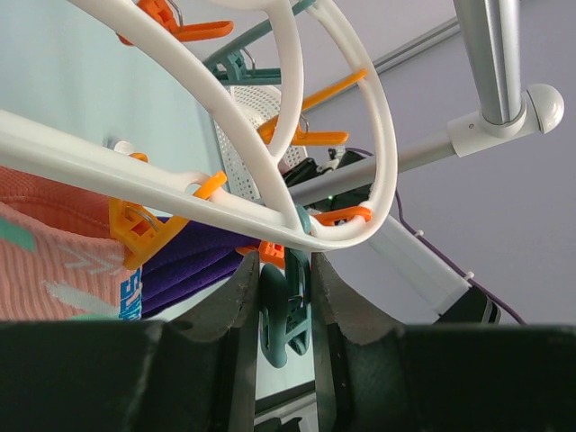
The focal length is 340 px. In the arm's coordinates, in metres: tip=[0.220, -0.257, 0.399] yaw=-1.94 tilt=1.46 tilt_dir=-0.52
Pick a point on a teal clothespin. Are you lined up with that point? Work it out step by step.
Teal clothespin: at (284, 292)
Where the gripper would land if lowered straight down: (4, 339)
Error right in the image ≈ -0.014 m, ignoring height (the point only appears right of the landing spot because of the viewpoint)
Error up in the image ≈ -0.020 m, ignoring height (the point only appears above the landing spot because of the viewpoint)
Image right, in the arm's axes = (cos(yaw), sin(yaw)) = (cos(-1.94), sin(-1.94)) = (-0.361, -0.933)
Image up, in the arm's axes = (-sin(yaw), cos(yaw)) = (0.933, -0.361)
Move = error right * image right + error up * image up = -0.014 * (-0.361, -0.933) + (-0.020) * (0.933, -0.361) = (-0.014, 0.020) m
Target = tip + move = (0.220, -0.257) + (-0.014, 0.020) = (0.206, -0.237) m
Length of the move = sqrt((-0.014)^2 + 0.020^2) = 0.024 m
Lined up (within 0.02 m)? 0.024 >= 0.02, so no
